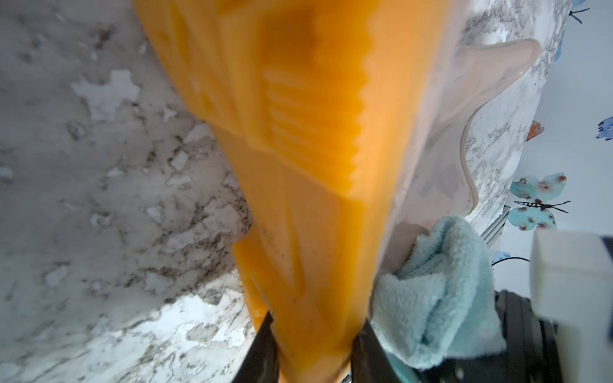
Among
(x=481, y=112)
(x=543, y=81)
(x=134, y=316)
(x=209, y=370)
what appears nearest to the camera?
(x=134, y=316)

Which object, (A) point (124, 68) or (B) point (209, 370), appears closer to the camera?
(A) point (124, 68)

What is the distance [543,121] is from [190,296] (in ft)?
2.31

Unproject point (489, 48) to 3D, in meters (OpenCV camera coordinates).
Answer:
(0.156, -0.119, 0.185)

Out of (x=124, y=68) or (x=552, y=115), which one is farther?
(x=552, y=115)

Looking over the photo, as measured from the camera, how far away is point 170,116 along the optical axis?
0.250 ft

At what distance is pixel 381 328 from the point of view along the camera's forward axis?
129mm

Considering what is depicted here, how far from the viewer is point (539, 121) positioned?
474 millimetres

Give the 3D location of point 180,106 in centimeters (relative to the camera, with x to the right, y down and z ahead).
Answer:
(-4.6, -3.0, 7.7)

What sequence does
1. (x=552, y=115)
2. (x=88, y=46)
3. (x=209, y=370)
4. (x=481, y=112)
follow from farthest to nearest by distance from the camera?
(x=552, y=115), (x=481, y=112), (x=209, y=370), (x=88, y=46)

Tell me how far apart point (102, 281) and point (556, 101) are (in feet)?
2.40

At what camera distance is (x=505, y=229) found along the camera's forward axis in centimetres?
57.1

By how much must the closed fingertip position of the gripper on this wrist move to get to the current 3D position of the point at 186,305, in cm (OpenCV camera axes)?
(-5.7, -0.2, 0.5)

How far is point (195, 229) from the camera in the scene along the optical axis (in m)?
0.09

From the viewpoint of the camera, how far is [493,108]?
0.28m

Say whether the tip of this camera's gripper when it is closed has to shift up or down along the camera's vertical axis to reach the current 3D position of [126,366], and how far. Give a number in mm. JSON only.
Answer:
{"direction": "down", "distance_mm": 18}

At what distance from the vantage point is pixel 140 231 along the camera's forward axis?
0.08m

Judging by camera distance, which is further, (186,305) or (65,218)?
(186,305)

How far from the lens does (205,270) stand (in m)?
0.10

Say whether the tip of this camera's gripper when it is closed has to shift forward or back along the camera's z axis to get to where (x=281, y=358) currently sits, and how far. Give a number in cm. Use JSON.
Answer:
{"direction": "back", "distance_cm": 2.0}

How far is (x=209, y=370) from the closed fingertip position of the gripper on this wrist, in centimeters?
7.3

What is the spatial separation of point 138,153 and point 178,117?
0.058 ft

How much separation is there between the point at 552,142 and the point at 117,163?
2.360ft

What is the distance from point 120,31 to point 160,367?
128 mm

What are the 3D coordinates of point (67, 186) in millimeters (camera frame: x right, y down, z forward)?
(-74, -3, 66)

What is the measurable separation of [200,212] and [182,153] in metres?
0.02

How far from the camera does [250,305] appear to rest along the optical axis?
10.2 centimetres
